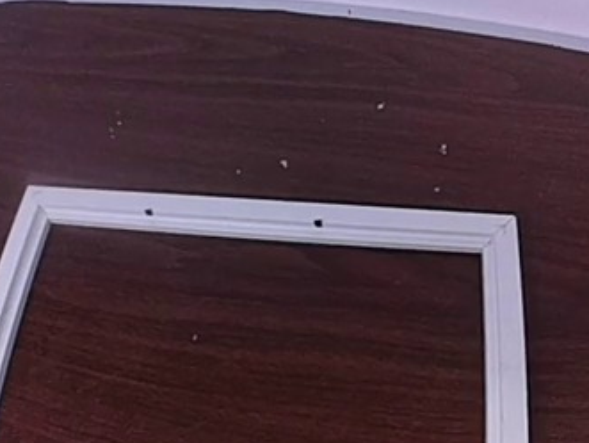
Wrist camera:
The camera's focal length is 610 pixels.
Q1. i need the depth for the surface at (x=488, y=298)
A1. About 35.3 cm.

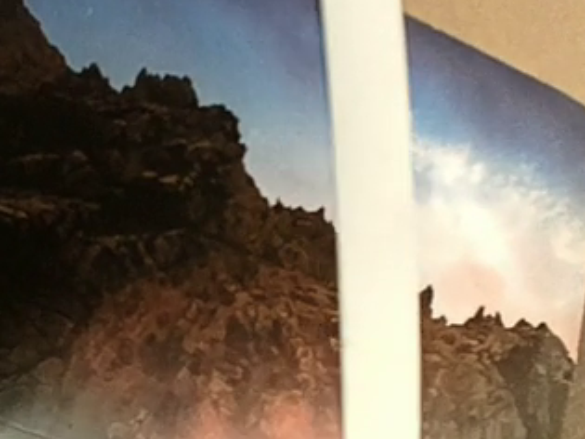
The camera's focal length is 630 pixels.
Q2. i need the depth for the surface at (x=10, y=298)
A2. About 14.6 cm.

